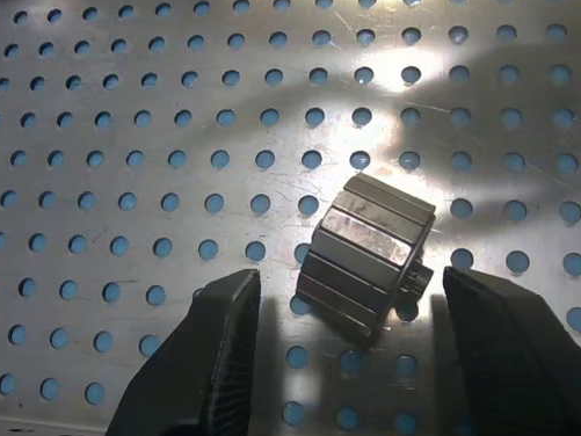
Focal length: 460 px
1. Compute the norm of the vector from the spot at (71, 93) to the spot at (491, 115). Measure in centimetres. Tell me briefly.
It's about 14.2 cm.
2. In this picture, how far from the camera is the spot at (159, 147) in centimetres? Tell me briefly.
Looks like 15.1 cm.
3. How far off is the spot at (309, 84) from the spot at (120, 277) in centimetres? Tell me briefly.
Approximately 8.5 cm.
